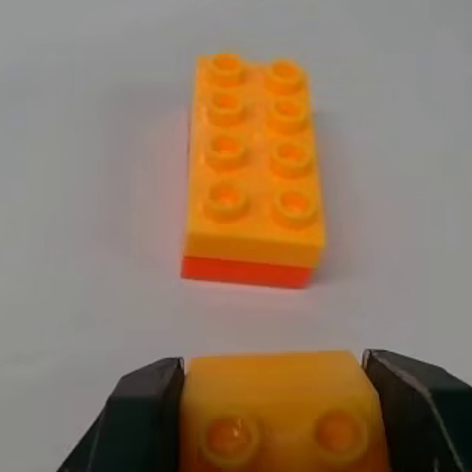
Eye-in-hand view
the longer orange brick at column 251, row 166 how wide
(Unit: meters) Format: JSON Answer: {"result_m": 0.032}
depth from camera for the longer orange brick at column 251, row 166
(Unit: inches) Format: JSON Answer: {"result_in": 5.7}
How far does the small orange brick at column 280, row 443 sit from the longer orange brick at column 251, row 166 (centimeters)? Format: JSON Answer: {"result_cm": 8.3}
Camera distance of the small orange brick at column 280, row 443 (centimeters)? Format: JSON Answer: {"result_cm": 8.2}
